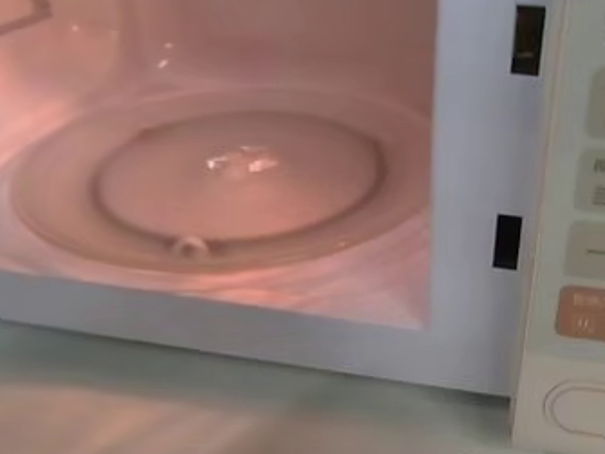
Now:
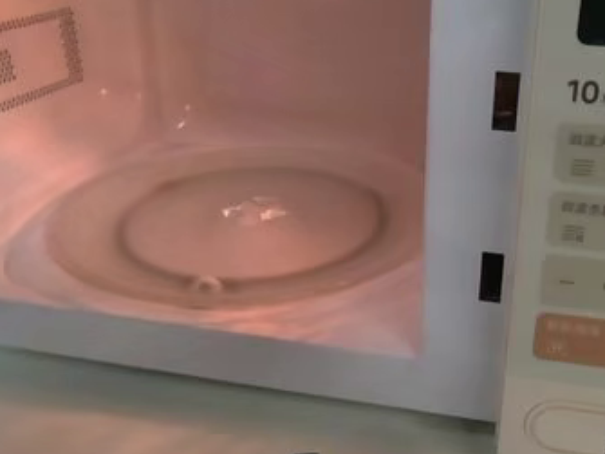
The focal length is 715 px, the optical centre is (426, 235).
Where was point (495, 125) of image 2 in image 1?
[515, 69]
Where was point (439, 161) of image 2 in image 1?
[452, 112]
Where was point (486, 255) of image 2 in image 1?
[502, 218]
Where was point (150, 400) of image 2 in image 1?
[133, 372]
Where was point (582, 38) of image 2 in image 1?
out of view
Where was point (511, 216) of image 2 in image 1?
[535, 175]
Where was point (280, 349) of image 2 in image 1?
[272, 321]
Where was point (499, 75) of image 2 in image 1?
[520, 8]
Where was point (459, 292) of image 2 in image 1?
[471, 257]
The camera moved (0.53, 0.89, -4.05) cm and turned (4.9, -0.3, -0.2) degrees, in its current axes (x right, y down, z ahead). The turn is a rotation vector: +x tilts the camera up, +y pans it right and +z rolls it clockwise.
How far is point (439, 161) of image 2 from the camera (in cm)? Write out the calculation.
Same point in image 1: (452, 112)
Lens distortion: small
Corrected for the turn = (452, 112) rotated by (-4.9, 0.3, 0.2) degrees = (456, 174)
Shift in x = 456 - 439 = 17 px
Pixels from centre = 456 - 426 = 30 px
Depth = (focal length · move right - pixels from centre · move ahead) / shift = (715 · 0.53 - 30 · (-4.05)) / 17 = (378.95 - (-121.5)) / 17 = 500.45 / 17 = 29.4 cm
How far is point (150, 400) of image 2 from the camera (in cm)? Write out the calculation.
Same point in image 1: (133, 372)
Lens distortion: small
Corrected for the turn = (133, 372) rotated by (-4.9, 0.3, 0.2) degrees = (131, 435)
Shift in y = 435 - 400 = 35 px
Pixels from centre = 435 - 235 = 200 px
Depth = (focal length · move down - pixels from centre · move ahead) / shift = (715 · 0.89 - 200 · (-4.05)) / 35 = (636.35 - (-810)) / 35 = 1446.35 / 35 = 41.3 cm
